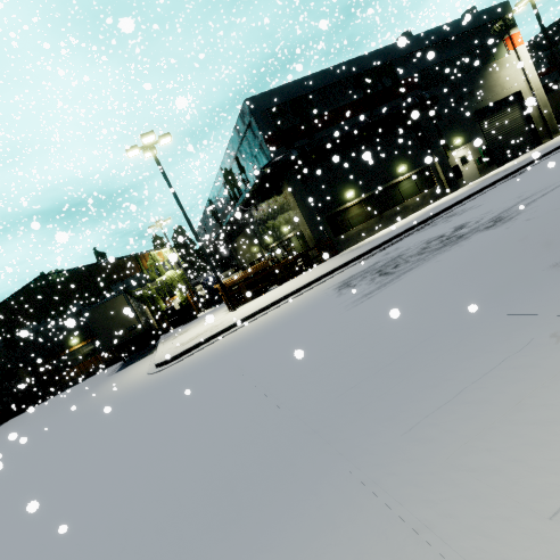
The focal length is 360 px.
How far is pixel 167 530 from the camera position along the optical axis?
3.65 m

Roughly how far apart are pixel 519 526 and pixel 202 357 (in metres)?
11.2

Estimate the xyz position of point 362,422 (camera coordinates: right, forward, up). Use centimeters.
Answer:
(89, 393, -156)

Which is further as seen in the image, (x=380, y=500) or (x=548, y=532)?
(x=380, y=500)

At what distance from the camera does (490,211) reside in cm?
1314

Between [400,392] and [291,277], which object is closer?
[400,392]

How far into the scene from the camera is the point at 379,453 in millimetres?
3330

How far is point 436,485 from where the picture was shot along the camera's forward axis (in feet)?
8.80

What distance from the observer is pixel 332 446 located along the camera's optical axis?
3.78 metres

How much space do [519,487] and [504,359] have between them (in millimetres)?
1768

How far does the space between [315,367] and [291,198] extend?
59.3 feet

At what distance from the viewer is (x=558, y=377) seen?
3.24 meters

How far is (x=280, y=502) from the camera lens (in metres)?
3.29

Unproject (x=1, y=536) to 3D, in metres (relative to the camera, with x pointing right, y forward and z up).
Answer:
(-4.51, 5.57, -4.17)

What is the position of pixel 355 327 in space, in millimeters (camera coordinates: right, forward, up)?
(1530, 7438, -981)

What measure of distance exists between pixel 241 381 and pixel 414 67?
90.3 ft

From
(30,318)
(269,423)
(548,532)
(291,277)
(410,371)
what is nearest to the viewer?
(548,532)

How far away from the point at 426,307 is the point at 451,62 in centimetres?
2851

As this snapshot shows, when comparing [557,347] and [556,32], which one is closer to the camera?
[557,347]

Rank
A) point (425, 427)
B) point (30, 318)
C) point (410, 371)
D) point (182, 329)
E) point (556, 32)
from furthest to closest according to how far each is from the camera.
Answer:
point (556, 32), point (30, 318), point (182, 329), point (410, 371), point (425, 427)

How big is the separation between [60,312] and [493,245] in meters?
36.4

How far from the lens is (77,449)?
8609 mm

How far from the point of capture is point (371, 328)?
6.90m
